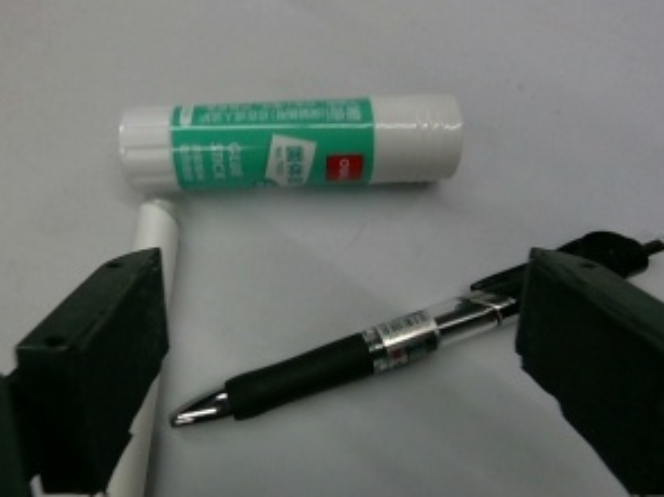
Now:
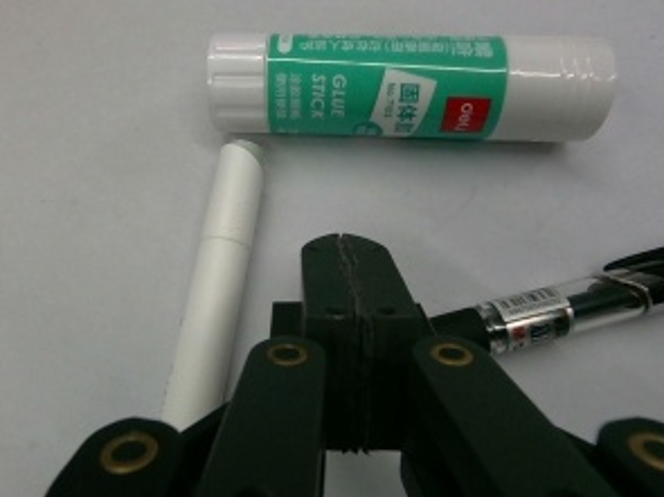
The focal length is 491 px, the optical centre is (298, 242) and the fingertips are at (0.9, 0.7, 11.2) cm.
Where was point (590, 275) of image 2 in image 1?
[457, 296]
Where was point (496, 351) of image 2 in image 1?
[377, 369]
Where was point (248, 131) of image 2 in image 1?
[164, 190]
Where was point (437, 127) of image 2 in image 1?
[323, 178]
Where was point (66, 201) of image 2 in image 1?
[4, 262]
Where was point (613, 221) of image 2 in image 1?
[478, 245]
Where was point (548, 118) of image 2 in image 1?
[413, 164]
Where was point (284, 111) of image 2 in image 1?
[191, 174]
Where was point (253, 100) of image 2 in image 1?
[161, 167]
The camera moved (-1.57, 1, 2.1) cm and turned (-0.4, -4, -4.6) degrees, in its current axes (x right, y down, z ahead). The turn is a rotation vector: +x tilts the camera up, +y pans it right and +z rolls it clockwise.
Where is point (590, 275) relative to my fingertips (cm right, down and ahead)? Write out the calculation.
Match in image 1: (457, 296)
Lens distortion: small
With the camera's turn undone = (457, 296) rotated by (0.4, 4, 4.6) degrees = (491, 308)
Parallax in x = 491 - 590 = -99 px
Pixels from centre = 491 - 298 = 193 px
Depth = (focal length * move right - pixels from centre * move ahead) / parallax = (491 * (-1.57) - 193 * 2.1) / (-99) = (-770.87 - 405.3) / (-99) = -1176.17 / (-99) = 11.9 cm
Right of the camera = (x - centre x) * depth / focal length = (590 - 298) * 11.9 / 491 = 7.1 cm
Down from the camera = (y - centre y) * depth / focal length = (275 - 242) * 11.9 / 491 = 0.8 cm
Offset = (right, down, depth) - fingertips = (7.1, 0.8, 11.9) - (0.9, 0.7, 11.2) = (6.2, 0.1, 0.7) cm
If I closed now, would that point be between the fingertips? no
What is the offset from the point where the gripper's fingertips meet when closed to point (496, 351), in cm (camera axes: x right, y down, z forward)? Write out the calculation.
Match in image 1: (377, 369)
Lens distortion: small
With the camera's turn undone = (377, 369) rotated by (0.4, 4, 4.6) degrees = (402, 374)
Parallax in x = 402 - 496 = -94 px
Pixels from centre = 402 - 298 = 104 px
Depth = (focal length * move right - pixels from centre * move ahead) / parallax = (491 * (-1.57) - 104 * 2.1) / (-94) = (-770.87 - 218.4) / (-94) = -989.27 / (-94) = 10.5 cm
Right of the camera = (x - centre x) * depth / focal length = (496 - 298) * 10.5 / 491 = 4.2 cm
Down from the camera = (y - centre y) * depth / focal length = (351 - 242) * 10.5 / 491 = 2.3 cm
Offset = (right, down, depth) - fingertips = (4.2, 2.3, 10.5) - (0.9, 0.7, 11.2) = (3.3, 1.6, -0.7) cm
If I closed now, would that point be between the fingertips? maybe
